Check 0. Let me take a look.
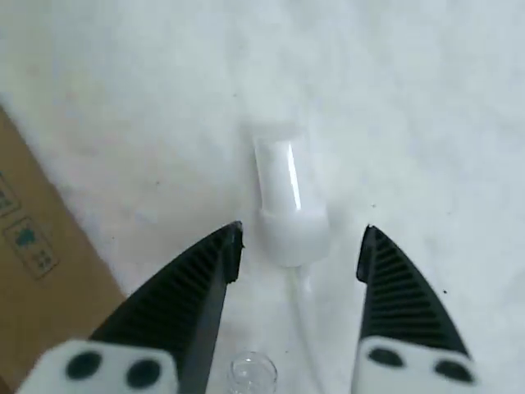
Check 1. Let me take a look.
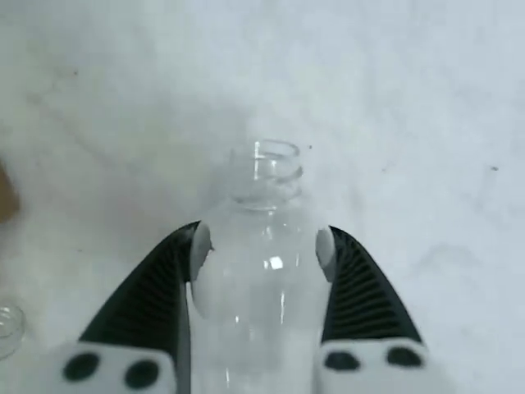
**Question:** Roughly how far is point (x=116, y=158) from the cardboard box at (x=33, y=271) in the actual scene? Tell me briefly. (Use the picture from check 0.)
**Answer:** My estimate is 4.6 cm.

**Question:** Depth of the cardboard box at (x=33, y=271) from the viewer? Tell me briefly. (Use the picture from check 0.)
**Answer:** I'd say 11.7 cm.

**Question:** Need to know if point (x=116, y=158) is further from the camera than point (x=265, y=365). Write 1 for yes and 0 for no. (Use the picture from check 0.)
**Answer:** 0

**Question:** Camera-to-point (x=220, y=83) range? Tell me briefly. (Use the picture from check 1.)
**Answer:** Point (x=220, y=83) sits about 11.7 cm away.

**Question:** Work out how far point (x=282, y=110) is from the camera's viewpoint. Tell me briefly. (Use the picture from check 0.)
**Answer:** Roughly 12.5 cm from the viewpoint.

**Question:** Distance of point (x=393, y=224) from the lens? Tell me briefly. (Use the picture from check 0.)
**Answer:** Point (x=393, y=224) sits about 13.5 cm away.

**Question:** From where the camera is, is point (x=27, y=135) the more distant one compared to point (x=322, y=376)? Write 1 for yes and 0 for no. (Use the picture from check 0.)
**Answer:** 0

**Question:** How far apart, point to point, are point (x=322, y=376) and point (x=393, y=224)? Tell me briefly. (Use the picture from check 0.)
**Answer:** approx 7.4 cm

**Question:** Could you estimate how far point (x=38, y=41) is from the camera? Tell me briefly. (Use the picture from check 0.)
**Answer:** 12.5 cm, roughly.

